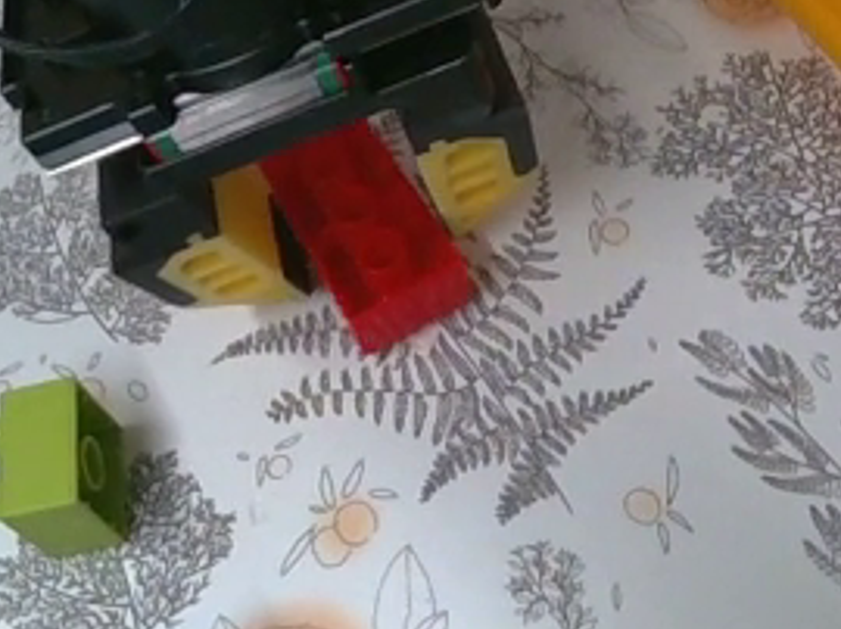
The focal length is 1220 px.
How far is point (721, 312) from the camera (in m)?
0.299
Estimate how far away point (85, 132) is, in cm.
23.5
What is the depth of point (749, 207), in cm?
31.4
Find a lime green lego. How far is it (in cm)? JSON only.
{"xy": [60, 490], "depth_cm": 27.2}
